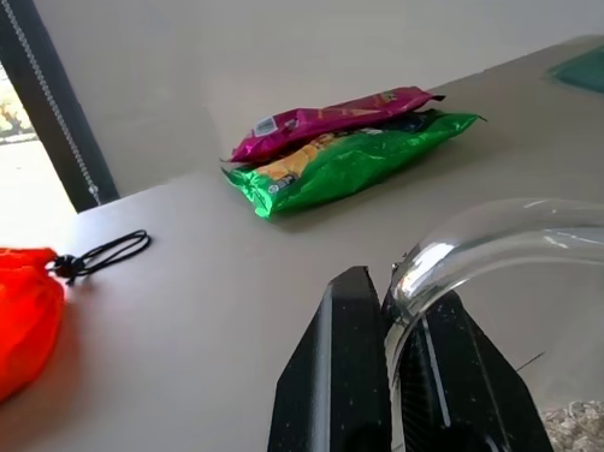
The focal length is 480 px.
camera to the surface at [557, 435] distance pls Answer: It's about 14 cm away.
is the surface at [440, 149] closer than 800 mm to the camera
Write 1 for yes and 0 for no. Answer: 1
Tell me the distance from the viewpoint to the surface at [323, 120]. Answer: It's roughly 44 cm from the lens.
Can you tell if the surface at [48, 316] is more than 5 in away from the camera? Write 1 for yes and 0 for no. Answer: 1
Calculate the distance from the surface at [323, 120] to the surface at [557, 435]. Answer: That's roughly 35 cm.
